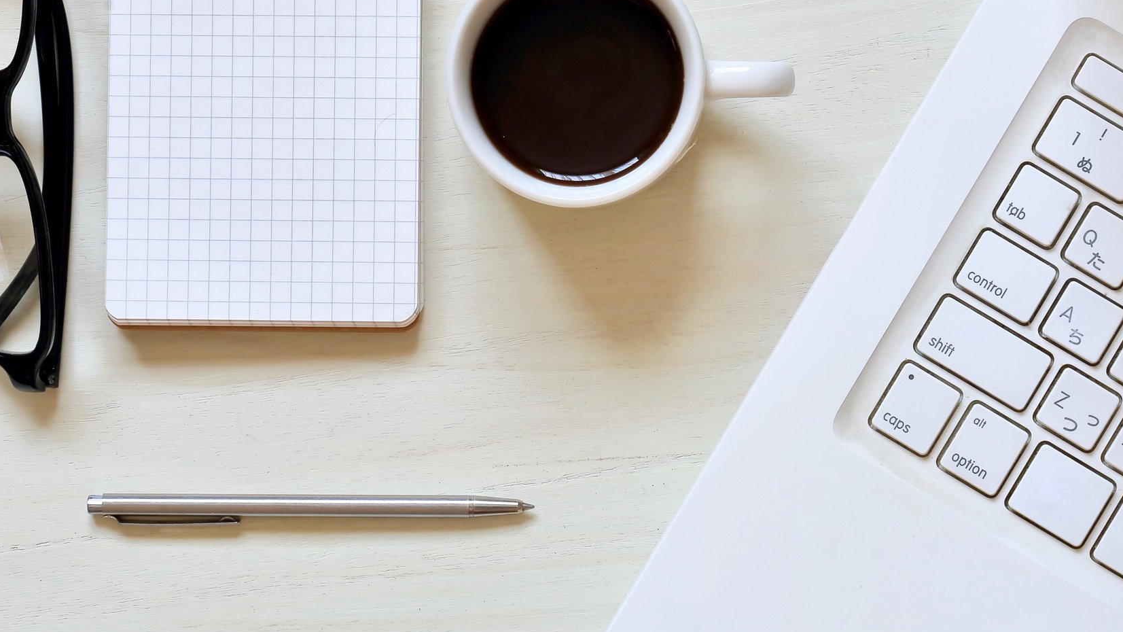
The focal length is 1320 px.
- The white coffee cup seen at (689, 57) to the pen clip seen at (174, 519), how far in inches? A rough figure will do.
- 7 inches
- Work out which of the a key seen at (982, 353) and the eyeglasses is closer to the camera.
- the a key
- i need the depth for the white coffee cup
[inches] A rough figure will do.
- 12 inches
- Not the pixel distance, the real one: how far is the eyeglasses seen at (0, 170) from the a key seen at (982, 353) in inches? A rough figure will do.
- 10 inches
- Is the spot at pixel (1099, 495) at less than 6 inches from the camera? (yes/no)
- no
